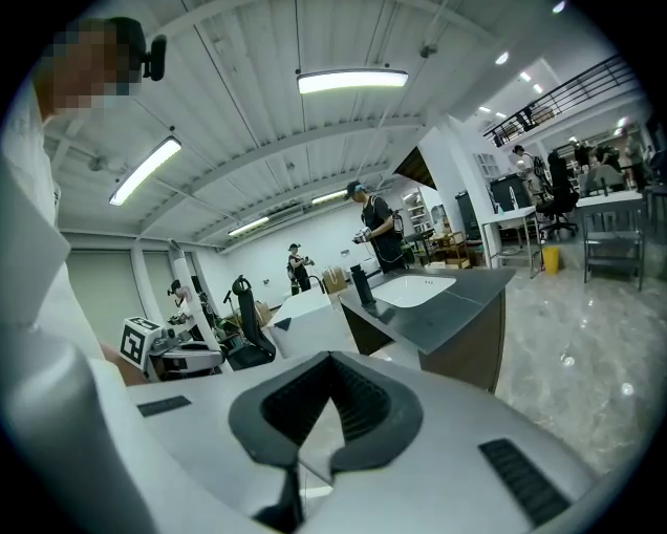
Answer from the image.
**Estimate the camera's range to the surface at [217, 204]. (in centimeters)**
265.1 cm.

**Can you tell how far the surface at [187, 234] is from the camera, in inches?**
118.0 in.

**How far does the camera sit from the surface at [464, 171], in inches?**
70.9 in.

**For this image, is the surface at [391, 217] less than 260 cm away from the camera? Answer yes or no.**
Yes.

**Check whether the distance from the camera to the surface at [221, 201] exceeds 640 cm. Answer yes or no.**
No.

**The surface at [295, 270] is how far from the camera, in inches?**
132.0 in.

